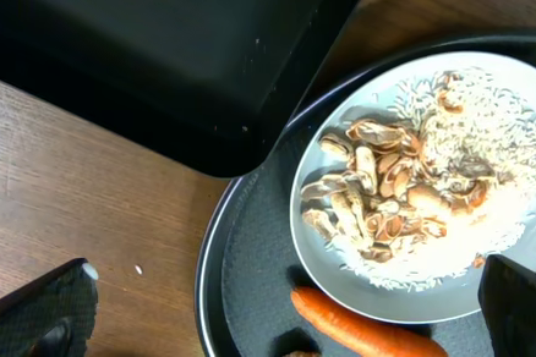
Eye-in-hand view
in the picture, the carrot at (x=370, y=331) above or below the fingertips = below
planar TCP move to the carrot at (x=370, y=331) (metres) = 0.054 to the right and 0.166 down
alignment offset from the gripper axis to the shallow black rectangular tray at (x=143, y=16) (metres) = 0.078 to the left and 0.037 up
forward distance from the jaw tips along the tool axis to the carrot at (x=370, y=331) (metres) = 0.114
